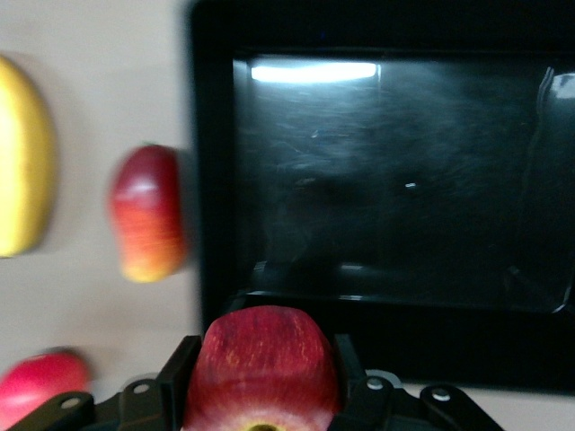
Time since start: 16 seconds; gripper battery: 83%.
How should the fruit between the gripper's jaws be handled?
Hold it firmly enough that it doesn't slip, but gently enough not to bruise it.

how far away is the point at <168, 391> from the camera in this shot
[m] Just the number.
0.117

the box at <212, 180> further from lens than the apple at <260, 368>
yes

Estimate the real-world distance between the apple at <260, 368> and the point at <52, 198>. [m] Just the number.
0.313

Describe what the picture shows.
A gripper holds a red apple beside a shiny black tray, with a yellow banana, a red and yellow fruit and a pinkish-red fruit on a pale surface to the left.

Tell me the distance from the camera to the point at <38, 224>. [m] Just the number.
0.329

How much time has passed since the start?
16 seconds have passed since the start.

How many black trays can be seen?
One black tray.

